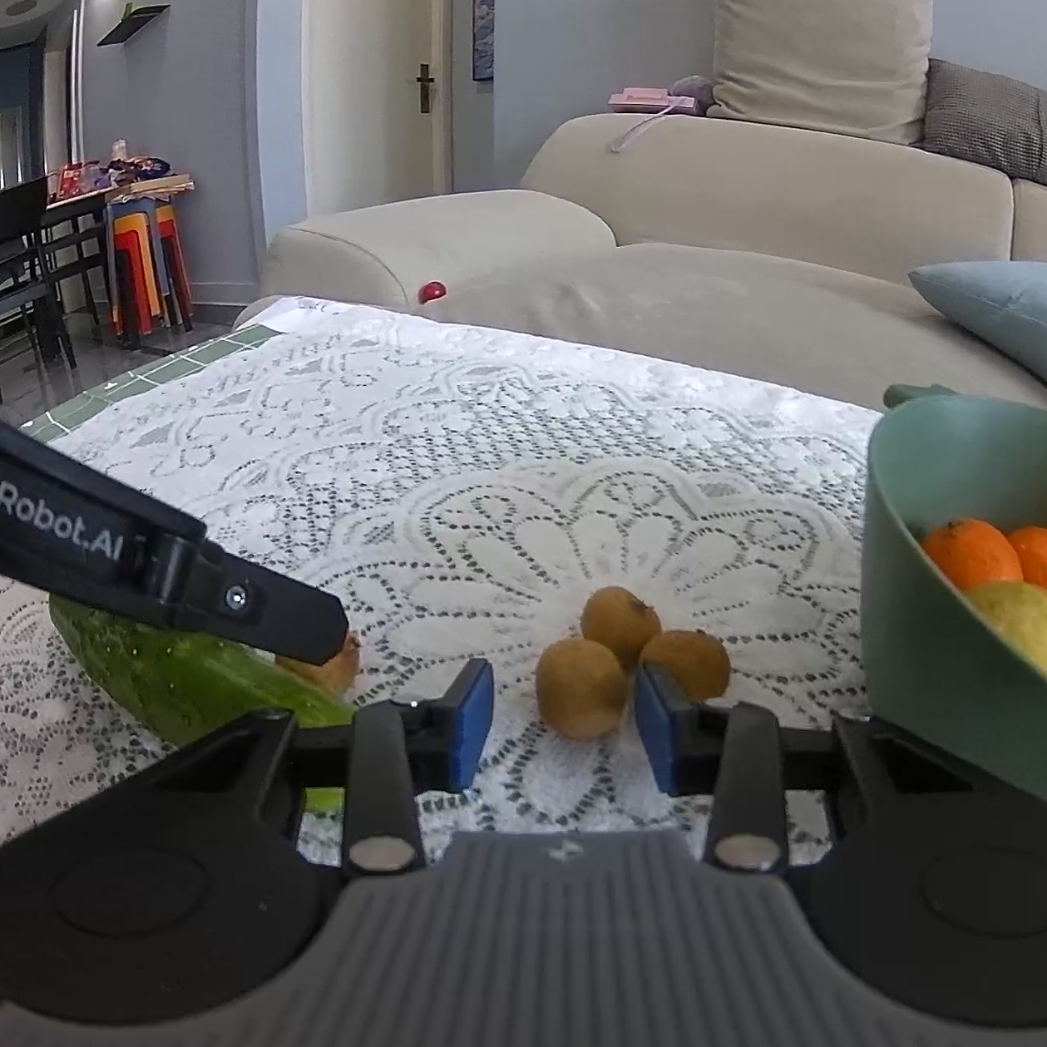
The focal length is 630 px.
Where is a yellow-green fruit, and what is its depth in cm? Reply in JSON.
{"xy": [582, 684], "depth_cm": 16.3}
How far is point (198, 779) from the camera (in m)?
0.069
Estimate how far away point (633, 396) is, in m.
0.392
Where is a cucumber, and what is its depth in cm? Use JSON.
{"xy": [185, 684], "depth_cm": 13.7}
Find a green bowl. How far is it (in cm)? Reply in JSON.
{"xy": [924, 617], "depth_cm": 11.1}
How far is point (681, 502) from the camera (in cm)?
28.3
